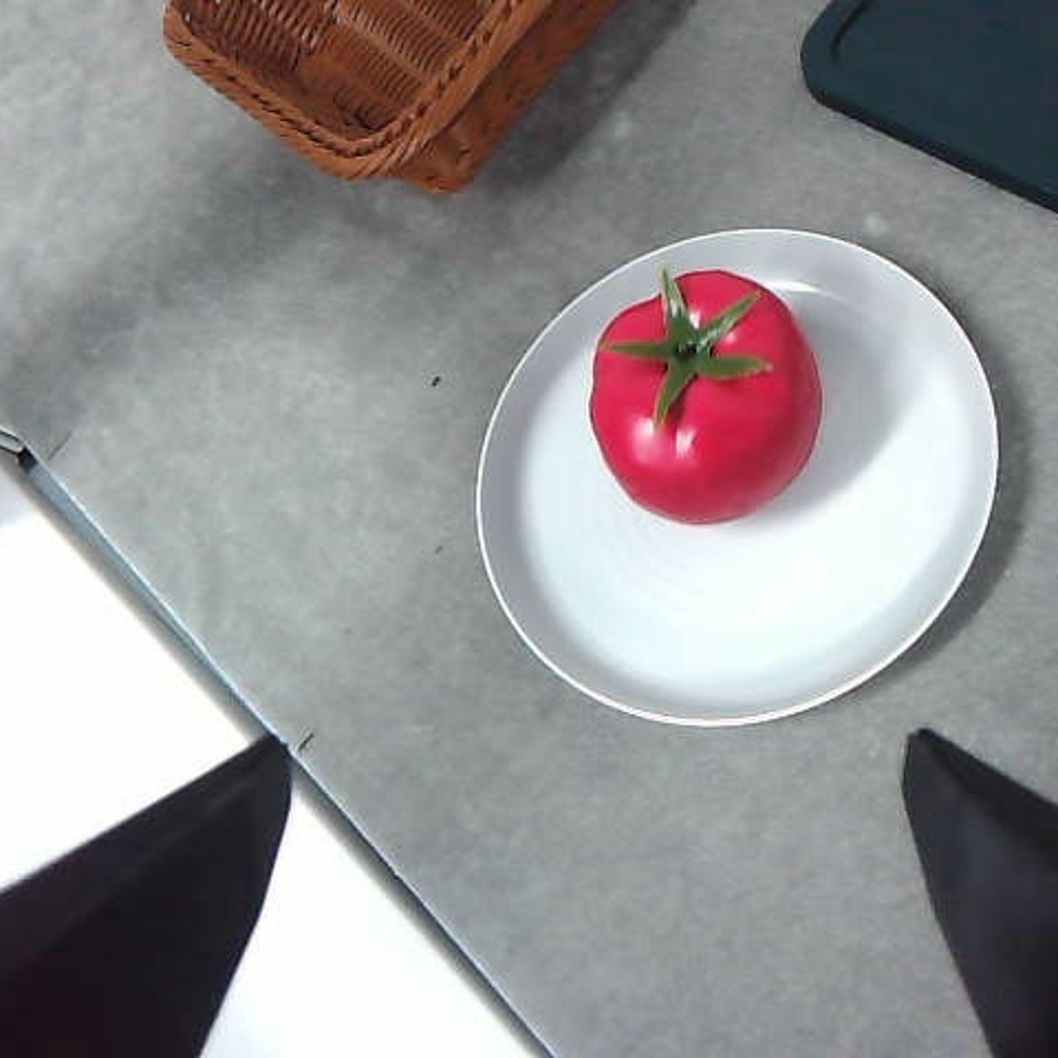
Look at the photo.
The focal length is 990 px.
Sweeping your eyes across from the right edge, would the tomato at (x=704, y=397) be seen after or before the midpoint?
Before

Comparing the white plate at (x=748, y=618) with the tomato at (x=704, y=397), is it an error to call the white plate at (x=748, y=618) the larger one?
No

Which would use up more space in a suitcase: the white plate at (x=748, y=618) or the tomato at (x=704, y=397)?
The white plate

